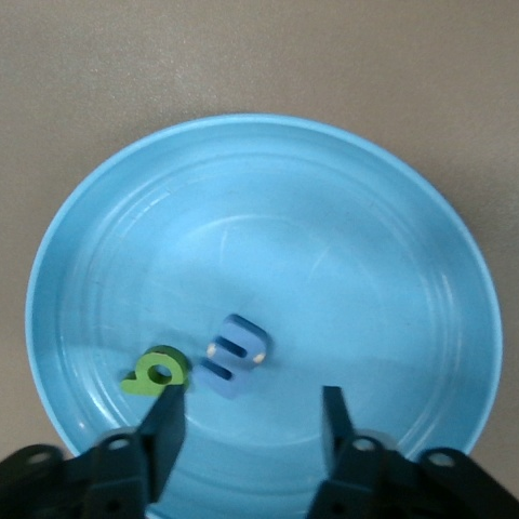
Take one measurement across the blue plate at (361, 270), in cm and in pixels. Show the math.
Actual size ≈ 19.4 cm
Opposite edges: (42, 398), (467, 231)
Apparent size = √((467 − 42)² + (398 − 231)²) = 457 px
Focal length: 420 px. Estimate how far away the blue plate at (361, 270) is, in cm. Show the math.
Distance = focal length × actual size ÷ apparent size = 420 × 19.4 ÷ 457 = 17.8 cm
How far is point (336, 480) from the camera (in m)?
0.093
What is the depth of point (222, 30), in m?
0.168
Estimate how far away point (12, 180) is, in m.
0.191
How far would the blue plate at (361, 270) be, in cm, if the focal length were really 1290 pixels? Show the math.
Distance = focal length × actual size ÷ apparent size = 1290 × 19.4 ÷ 457 = 54.8 cm
